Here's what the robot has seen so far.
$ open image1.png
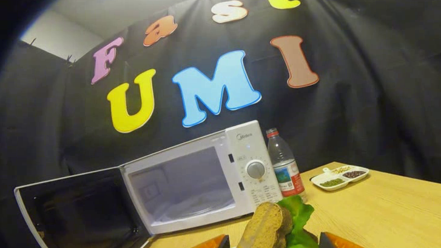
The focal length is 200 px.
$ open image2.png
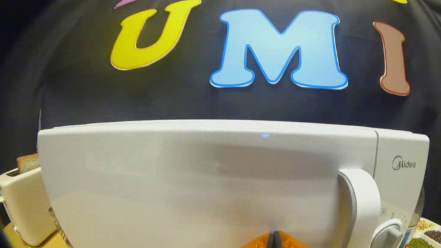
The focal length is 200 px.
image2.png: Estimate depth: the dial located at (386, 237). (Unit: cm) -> 9.4 centimeters
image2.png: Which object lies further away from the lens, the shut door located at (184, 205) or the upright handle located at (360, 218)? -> the shut door
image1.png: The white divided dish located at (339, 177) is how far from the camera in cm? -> 45.6 centimeters
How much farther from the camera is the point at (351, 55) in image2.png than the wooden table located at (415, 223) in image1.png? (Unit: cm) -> 28.9 centimeters
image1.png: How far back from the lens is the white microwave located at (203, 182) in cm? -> 45.7 centimeters
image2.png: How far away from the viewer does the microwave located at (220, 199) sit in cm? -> 12.3 centimeters
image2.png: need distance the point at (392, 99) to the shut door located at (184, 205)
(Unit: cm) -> 60.2 centimeters
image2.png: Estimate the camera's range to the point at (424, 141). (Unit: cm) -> 9.8 centimeters
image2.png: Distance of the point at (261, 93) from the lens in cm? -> 46.4 centimeters
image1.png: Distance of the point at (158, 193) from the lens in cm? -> 47.1 centimeters
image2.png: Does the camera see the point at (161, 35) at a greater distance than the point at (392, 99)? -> yes
